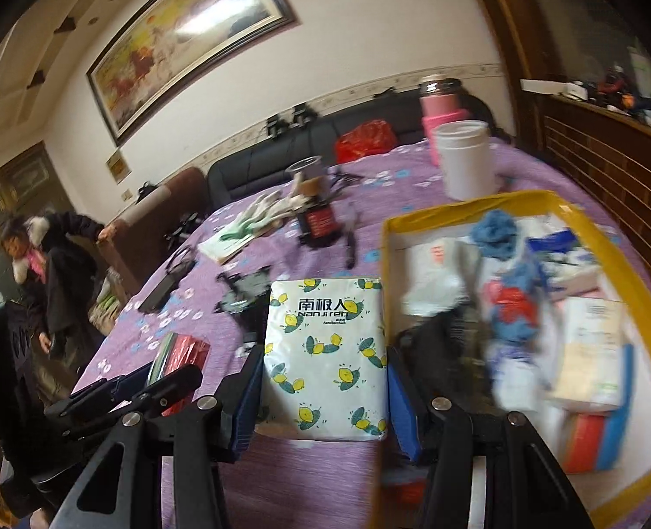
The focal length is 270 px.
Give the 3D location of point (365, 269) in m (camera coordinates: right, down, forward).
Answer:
(0.046, 0.006, 0.308)

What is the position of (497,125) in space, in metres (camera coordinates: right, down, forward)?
(1.107, -0.916, 1.290)

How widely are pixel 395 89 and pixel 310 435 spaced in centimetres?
174.4

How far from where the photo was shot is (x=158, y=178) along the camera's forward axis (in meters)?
1.953

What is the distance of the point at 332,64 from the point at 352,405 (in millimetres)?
1794

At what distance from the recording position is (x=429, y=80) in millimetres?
379

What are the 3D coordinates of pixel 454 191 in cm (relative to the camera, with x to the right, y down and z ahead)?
(19.1, -11.2, 35.5)

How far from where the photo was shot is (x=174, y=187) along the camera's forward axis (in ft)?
5.154

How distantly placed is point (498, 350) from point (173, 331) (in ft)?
1.368

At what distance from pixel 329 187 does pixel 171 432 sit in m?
0.487

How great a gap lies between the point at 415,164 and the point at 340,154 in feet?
2.675

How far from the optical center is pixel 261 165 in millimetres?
1535

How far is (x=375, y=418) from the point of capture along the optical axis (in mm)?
89

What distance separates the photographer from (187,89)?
1473 millimetres

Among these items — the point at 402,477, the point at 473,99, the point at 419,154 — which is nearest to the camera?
the point at 402,477

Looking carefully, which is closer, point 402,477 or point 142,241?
point 402,477

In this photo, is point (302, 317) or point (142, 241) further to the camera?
point (142, 241)

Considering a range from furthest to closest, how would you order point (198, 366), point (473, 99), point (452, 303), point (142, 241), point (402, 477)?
point (142, 241) > point (473, 99) > point (452, 303) > point (198, 366) > point (402, 477)

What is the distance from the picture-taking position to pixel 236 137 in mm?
1695

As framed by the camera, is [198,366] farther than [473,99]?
No

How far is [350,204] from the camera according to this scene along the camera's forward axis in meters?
0.472

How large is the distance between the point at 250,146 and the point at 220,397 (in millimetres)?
1821

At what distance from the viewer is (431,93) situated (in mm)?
392
